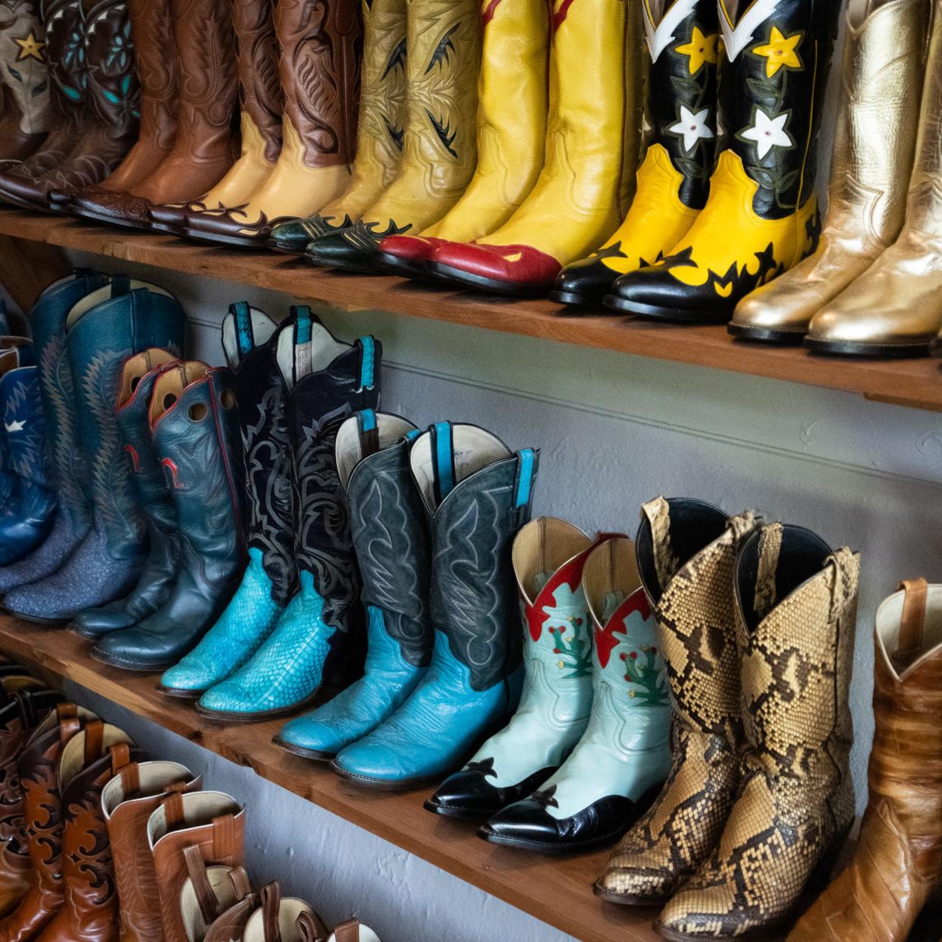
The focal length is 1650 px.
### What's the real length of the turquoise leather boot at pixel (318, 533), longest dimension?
0.35 metres

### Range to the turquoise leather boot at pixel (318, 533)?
1.52 metres

